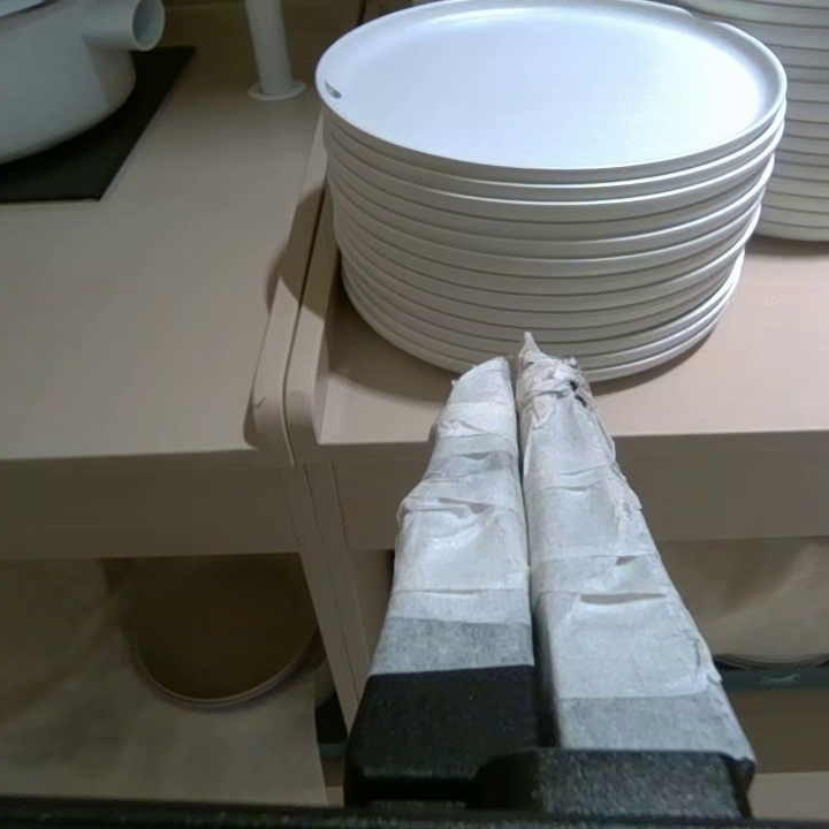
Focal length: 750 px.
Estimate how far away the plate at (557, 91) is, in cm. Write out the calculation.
Physical span ≈ 22.9 cm
Edge pixels: (319, 91), (784, 91)
Span in the image = 784 − 319 = 465 px
Distance = focal length × physical span ÷ span in the image = 750 × 22.9 ÷ 465 = 36.9 cm
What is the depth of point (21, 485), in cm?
37.8
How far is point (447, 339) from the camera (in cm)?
37.2
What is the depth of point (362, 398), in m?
0.386
